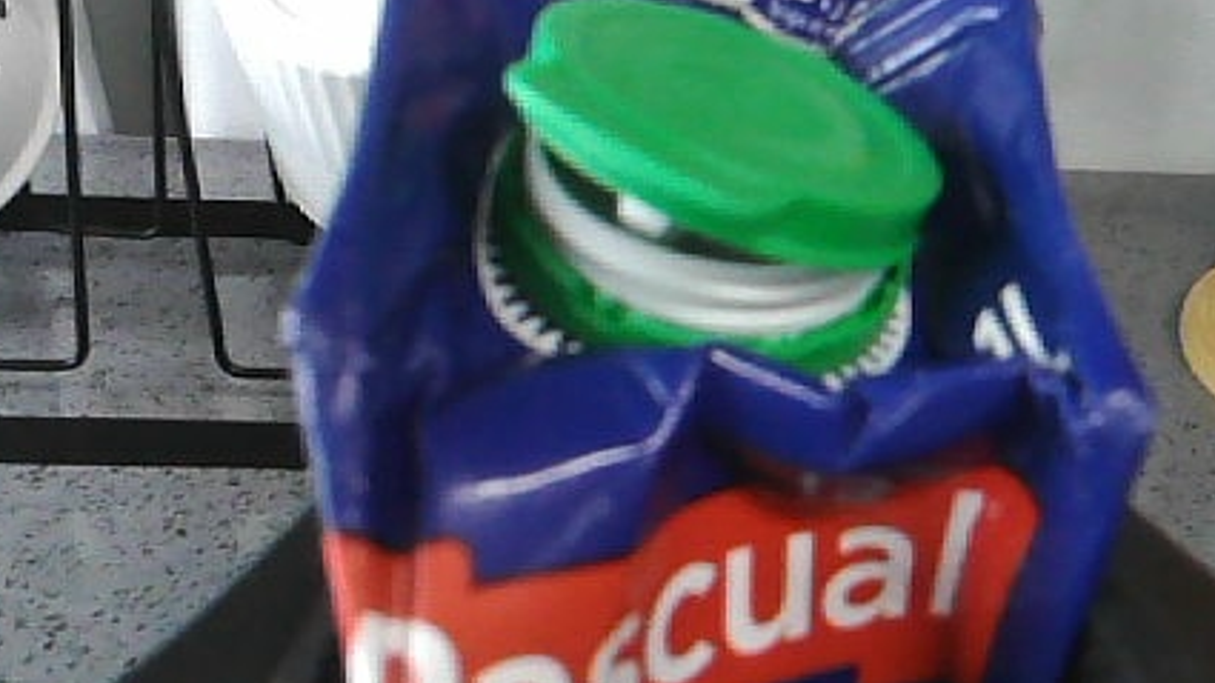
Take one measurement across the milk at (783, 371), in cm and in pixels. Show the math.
Actual size: about 4.5 cm
Edge pixels: (293, 371), (1136, 371)
Apparent size = 1136 - 293 = 843 px
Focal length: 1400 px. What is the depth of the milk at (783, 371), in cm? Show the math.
Distance from the camera = focal length * actual size / apparent size = 1400 * 4.5 / 843 = 7.5 cm
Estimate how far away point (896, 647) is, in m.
0.085
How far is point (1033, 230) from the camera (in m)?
0.085
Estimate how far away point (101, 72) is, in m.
0.528
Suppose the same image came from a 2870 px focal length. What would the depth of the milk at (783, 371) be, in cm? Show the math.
Distance from the camera = focal length * actual size / apparent size = 2870 * 4.5 / 843 = 15.3 cm
